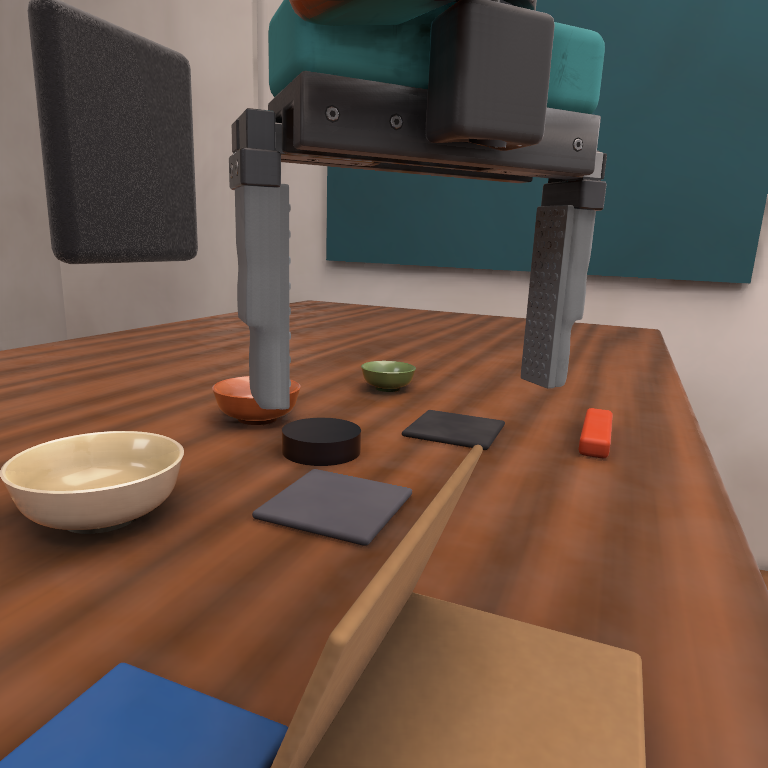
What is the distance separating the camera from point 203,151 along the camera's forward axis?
2.143m

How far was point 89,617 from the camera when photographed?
278mm

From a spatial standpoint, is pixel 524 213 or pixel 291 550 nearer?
pixel 291 550

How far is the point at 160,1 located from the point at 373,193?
108.2 centimetres

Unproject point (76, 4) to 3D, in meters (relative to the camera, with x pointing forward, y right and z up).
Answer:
(2.217, -1.182, 1.458)

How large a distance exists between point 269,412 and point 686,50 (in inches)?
63.05

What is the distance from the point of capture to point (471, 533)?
1.220 feet

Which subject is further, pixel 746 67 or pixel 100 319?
pixel 100 319

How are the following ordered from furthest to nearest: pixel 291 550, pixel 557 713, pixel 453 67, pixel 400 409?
pixel 400 409 → pixel 291 550 → pixel 557 713 → pixel 453 67

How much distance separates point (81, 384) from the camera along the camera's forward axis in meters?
0.689

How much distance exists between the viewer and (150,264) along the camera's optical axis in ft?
7.709

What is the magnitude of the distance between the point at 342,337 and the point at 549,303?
854 millimetres

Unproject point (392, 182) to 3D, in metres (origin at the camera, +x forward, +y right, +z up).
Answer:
(1.888, 0.028, 0.659)

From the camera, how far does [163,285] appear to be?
2.347 meters

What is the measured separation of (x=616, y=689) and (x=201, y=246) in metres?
2.271

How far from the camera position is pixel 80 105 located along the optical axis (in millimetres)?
1385

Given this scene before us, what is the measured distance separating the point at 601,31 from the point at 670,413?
4.530ft

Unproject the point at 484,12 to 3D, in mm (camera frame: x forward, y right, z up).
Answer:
(159, 28, 103)

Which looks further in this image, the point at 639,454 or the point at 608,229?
the point at 608,229

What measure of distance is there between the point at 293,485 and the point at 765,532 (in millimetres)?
1817

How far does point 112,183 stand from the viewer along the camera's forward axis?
149.8 centimetres

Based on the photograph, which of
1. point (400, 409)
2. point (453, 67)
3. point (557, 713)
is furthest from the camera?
point (400, 409)

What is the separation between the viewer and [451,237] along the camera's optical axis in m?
1.853
